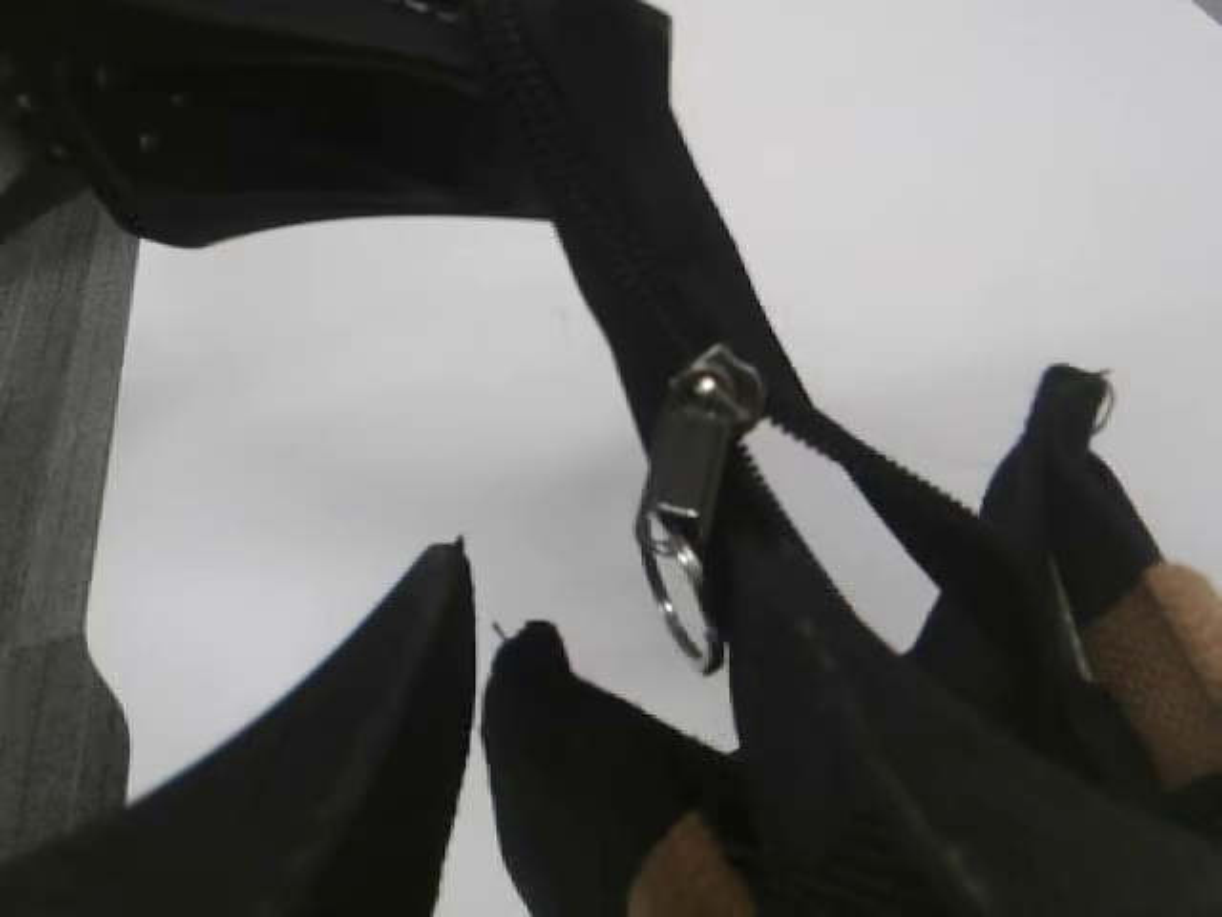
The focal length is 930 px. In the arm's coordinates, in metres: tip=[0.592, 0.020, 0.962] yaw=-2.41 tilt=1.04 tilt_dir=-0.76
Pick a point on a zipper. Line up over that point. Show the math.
Zipper: pixel (692, 501)
Spot straight below the gripper: (686, 881)
Offset right in the picture ≈ 0.012 m
Offset up in the picture ≈ 0.008 m
Picture right, in the arm's axes = (cos(yaw), sin(yaw)) = (cos(-2.41), sin(-2.41)) = (-0.744, -0.668)
Picture up, in the arm's axes = (-sin(yaw), cos(yaw)) = (0.668, -0.744)
Move = offset right × picture right + offset up × picture up = 0.012 × (-0.744, -0.668) + 0.008 × (0.668, -0.744) = (-0.004, -0.014) m
New position = tip + move = (0.592, 0.020) + (-0.004, -0.014) = (0.588, 0.006) m
Length of the move = √((-0.004)² + (-0.014)²) = 0.015 m
Already lined up (within 0.02 m)? 0.015 < 0.02, so yes
